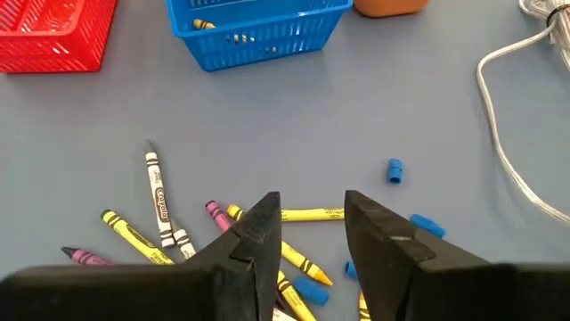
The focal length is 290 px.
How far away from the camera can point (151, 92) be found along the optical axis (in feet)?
0.877

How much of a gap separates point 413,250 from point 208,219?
18.0 cm

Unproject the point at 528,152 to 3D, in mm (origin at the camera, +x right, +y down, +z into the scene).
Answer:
(221, -7, 258)

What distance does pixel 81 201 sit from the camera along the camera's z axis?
0.222 metres

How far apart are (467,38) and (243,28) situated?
0.249 meters

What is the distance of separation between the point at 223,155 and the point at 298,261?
105 mm

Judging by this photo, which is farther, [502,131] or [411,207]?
[502,131]

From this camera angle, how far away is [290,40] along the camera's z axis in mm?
266

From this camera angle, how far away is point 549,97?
0.284 meters

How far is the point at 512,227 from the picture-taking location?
0.228m

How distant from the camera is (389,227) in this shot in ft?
0.246

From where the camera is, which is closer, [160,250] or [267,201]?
[267,201]

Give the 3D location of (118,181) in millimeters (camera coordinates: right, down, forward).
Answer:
(-131, 17, 230)

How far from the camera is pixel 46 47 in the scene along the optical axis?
0.233m

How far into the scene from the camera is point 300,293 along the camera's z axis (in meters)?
0.199

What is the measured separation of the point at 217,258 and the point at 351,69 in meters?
0.268

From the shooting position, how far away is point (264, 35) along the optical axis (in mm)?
248

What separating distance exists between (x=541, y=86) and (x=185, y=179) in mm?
356

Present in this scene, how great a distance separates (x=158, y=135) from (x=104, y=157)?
1.79 inches

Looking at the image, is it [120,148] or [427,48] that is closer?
[120,148]

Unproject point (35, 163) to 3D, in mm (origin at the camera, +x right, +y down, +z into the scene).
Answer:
(-202, 3, 234)

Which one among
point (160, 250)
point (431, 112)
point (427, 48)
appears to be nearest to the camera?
point (160, 250)

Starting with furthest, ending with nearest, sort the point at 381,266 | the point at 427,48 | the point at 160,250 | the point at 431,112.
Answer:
the point at 427,48 → the point at 431,112 → the point at 160,250 → the point at 381,266
